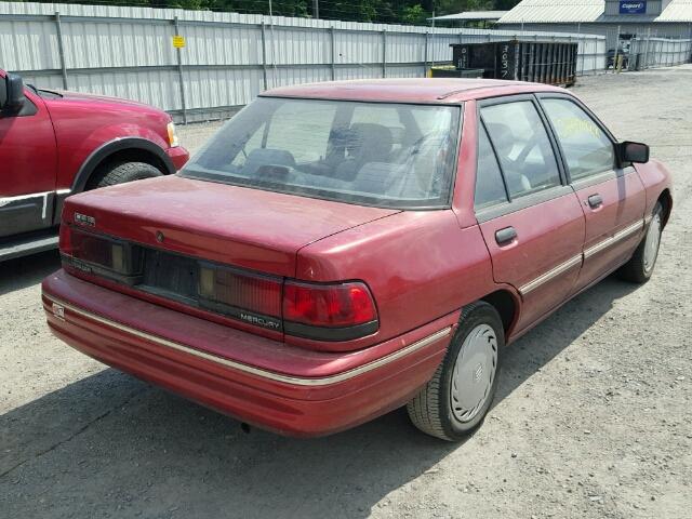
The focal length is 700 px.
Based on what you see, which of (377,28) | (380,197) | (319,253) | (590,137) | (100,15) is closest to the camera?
(319,253)

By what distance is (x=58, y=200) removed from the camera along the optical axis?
5527 mm

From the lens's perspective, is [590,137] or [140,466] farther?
[590,137]

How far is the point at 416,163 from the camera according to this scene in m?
3.15

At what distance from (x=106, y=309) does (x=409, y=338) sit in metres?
1.34

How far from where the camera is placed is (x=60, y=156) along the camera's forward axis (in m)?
5.48

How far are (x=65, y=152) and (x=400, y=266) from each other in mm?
3794

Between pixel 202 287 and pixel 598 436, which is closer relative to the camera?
pixel 202 287

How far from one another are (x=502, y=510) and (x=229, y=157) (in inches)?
84.9

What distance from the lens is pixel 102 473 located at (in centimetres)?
304

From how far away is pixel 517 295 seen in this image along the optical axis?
3432mm

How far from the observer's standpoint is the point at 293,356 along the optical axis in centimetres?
254

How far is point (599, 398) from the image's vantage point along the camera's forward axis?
3.72 meters

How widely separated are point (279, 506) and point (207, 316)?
0.83 metres

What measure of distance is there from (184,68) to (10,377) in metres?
14.2

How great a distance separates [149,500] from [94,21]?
14259mm

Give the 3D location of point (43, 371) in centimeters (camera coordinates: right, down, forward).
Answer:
(-173, 64, 400)

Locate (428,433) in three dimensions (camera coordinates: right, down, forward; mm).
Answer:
(381, 798, 3215)

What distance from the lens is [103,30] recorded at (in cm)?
1515

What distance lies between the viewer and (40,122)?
17.5ft

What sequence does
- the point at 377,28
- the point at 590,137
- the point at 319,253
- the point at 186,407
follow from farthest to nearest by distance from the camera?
the point at 377,28
the point at 590,137
the point at 186,407
the point at 319,253

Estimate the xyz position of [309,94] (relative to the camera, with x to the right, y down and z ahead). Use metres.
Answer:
(-0.20, -0.90, 3.81)

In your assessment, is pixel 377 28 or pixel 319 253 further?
pixel 377 28
